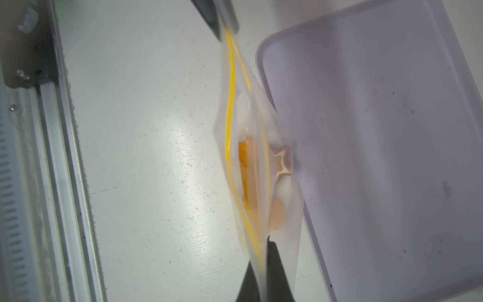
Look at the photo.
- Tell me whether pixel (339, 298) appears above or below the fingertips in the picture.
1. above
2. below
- 2
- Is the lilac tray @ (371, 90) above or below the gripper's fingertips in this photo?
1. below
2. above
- 2
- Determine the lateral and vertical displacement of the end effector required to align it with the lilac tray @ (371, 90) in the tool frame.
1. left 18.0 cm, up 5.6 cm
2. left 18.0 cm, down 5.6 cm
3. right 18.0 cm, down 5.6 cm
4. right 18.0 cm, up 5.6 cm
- 4
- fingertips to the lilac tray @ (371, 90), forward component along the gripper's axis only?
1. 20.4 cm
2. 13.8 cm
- 1
